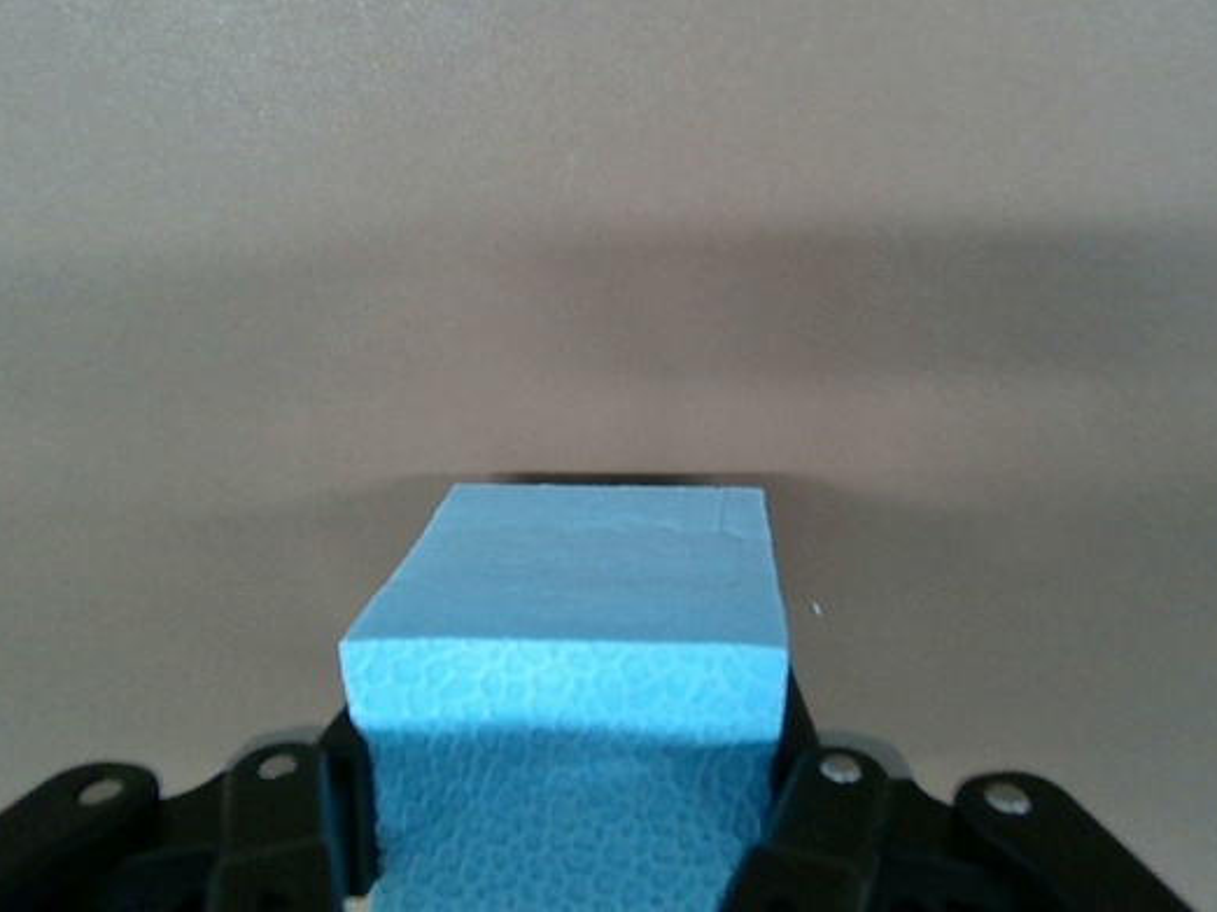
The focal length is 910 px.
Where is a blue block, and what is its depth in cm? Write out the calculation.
Location: (567, 665)
Endpoints: (348, 698), (784, 698)
Size in the image = 784 - 348 = 436 px
Actual size ≈ 5.9 cm
Depth = focal length * actual size / size in the image = 910 * 5.9 / 436 = 12.3 cm
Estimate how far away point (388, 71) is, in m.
0.170
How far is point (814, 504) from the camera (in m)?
0.190
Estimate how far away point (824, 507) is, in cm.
19.0
